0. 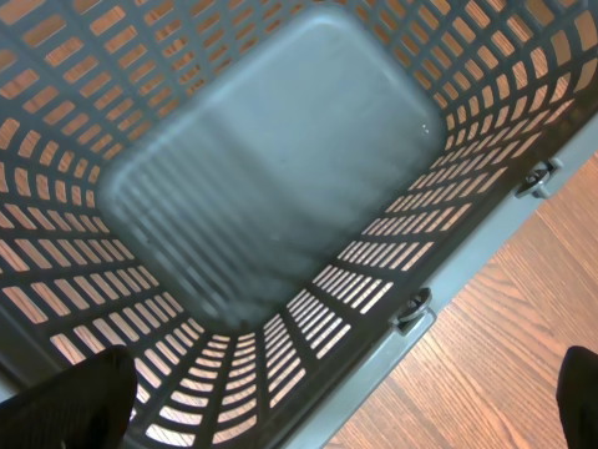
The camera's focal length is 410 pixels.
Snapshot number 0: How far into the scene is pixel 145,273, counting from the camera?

~418mm

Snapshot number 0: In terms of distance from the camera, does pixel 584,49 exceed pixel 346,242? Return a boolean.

False

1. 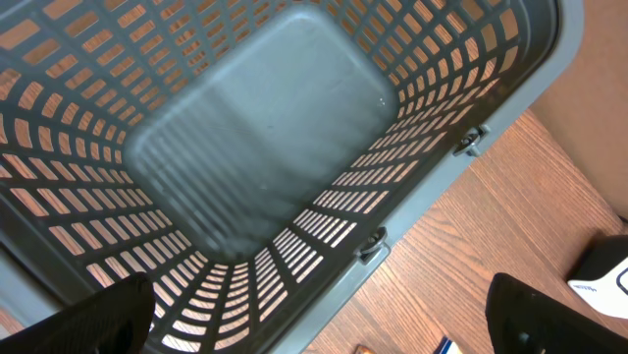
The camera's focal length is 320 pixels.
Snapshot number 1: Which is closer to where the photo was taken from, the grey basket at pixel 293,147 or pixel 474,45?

Pixel 474,45

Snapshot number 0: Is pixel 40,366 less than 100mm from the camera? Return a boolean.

False

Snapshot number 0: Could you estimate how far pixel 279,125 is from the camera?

~464mm

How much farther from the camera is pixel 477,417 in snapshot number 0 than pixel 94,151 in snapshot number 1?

131mm

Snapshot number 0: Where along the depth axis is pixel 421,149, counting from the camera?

~473mm

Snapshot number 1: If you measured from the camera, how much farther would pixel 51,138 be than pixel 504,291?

~195mm

